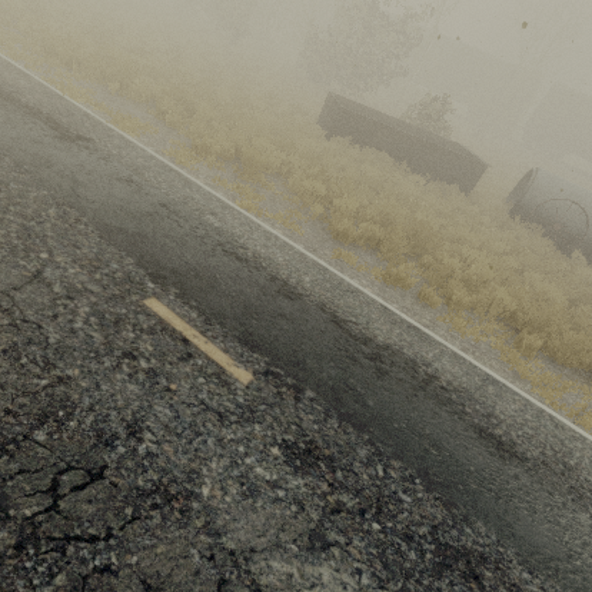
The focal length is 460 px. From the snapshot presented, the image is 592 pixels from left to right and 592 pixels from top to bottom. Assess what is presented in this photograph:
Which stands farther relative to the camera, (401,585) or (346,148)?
(346,148)

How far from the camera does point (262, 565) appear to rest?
309 centimetres

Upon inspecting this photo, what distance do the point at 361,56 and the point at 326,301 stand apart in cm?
2237

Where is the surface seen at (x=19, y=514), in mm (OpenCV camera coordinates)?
(-1802, 1421, 2723)

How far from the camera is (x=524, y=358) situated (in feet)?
27.4

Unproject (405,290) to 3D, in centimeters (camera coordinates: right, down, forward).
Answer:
(198, -6, 875)

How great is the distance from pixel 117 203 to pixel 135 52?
1074 centimetres

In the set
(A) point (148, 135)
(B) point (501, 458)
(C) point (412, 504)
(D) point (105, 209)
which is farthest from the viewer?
(A) point (148, 135)

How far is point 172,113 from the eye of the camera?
38.7ft

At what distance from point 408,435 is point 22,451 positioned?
144 inches

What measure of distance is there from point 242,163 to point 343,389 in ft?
24.6

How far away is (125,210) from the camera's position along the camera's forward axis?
6485mm

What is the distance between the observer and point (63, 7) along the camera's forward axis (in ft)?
58.0

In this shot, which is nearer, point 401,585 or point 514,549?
point 401,585

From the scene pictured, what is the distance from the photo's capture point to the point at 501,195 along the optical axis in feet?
66.8

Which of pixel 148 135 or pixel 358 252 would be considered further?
pixel 148 135

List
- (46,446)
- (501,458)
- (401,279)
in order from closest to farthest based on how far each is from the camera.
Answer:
(46,446) → (501,458) → (401,279)

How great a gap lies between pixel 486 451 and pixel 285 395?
2440 millimetres

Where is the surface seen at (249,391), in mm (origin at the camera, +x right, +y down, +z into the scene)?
(-473, 952, 4454)

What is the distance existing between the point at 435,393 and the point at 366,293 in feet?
7.41

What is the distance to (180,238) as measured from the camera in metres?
6.49

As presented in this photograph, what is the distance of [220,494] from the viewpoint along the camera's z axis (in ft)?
11.2

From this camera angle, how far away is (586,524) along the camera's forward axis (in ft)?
16.1
